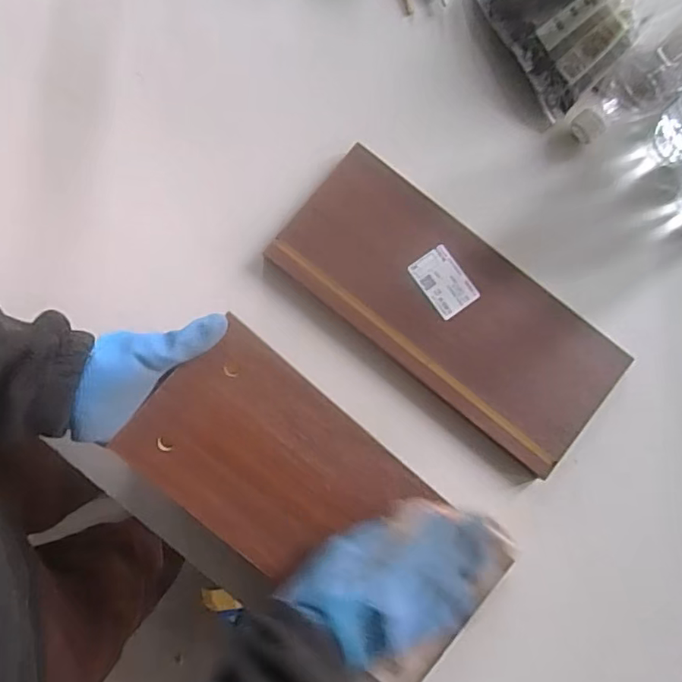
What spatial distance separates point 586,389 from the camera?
1.615 feet

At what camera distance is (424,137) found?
0.54 meters

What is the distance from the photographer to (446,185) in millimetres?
537

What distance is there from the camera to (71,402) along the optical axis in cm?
37.7

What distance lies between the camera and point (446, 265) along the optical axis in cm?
50.5

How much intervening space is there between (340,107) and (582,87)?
0.766 feet

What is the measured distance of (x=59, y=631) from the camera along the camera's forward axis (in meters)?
0.54

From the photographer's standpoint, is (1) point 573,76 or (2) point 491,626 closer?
(1) point 573,76

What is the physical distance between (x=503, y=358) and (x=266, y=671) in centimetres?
31.3

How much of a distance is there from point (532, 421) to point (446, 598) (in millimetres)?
166

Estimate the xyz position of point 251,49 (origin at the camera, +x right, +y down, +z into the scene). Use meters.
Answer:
(-0.090, -0.293, 0.551)

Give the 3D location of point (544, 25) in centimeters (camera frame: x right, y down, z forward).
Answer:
(19.0, -29.5, 51.3)

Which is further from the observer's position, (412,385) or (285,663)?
(412,385)

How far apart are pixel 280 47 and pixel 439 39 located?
0.524ft

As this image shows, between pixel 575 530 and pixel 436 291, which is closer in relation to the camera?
pixel 436 291

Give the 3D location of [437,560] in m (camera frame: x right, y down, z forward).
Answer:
(0.076, 0.172, 0.431)

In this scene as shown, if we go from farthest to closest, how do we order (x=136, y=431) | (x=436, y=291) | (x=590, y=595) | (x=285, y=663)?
(x=590, y=595), (x=436, y=291), (x=136, y=431), (x=285, y=663)

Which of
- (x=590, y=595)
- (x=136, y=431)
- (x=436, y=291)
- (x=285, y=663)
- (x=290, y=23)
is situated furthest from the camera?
(x=590, y=595)

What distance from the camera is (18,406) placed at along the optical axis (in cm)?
35.7

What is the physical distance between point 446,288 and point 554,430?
0.16m

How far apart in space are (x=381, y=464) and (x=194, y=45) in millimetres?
450

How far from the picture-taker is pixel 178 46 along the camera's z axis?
55.0cm

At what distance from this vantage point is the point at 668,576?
637 mm
